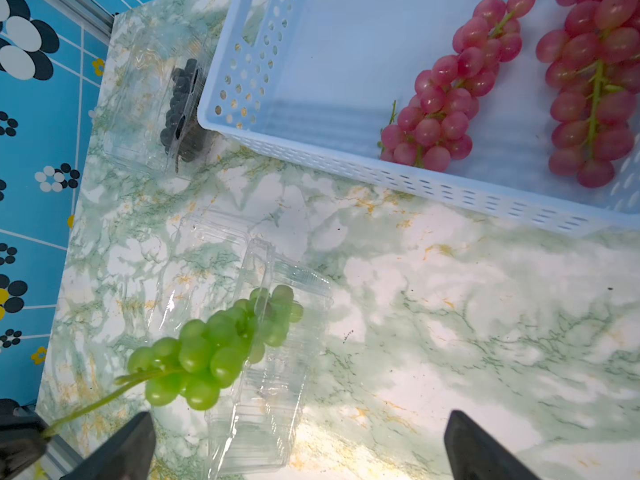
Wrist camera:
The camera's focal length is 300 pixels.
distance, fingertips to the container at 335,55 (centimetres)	34.0
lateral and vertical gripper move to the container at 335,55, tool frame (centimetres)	4.4 right, then 12.7 up
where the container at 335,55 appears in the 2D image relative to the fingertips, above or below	above
